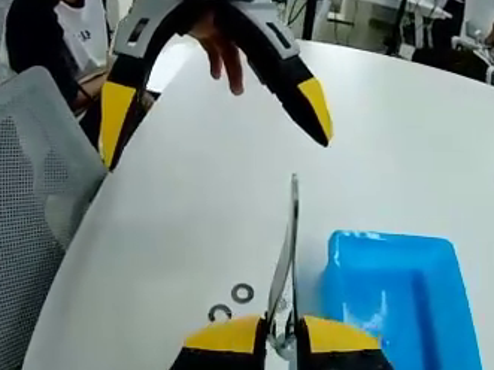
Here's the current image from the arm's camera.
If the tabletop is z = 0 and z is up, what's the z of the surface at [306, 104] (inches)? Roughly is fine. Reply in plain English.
Measured up from the tabletop, the surface at [306, 104] is at 6 inches.
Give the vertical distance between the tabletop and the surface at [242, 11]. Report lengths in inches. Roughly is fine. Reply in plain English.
Relative to the tabletop, the height of the surface at [242, 11] is 8 inches.
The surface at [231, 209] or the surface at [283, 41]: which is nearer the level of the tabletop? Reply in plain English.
The one that's lower is the surface at [231, 209].
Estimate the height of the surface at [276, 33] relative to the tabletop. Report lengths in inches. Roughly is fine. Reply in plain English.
The surface at [276, 33] is 7 inches above the tabletop.
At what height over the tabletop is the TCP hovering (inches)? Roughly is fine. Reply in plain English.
The tool tip's height over the tabletop is 5 inches.
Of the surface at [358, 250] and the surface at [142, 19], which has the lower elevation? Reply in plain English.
Of the surface at [358, 250] and the surface at [142, 19], the surface at [358, 250] is lower.
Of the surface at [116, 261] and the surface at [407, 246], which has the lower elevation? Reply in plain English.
The one that's lower is the surface at [116, 261].
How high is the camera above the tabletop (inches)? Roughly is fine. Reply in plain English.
The camera is 10 inches above the tabletop.
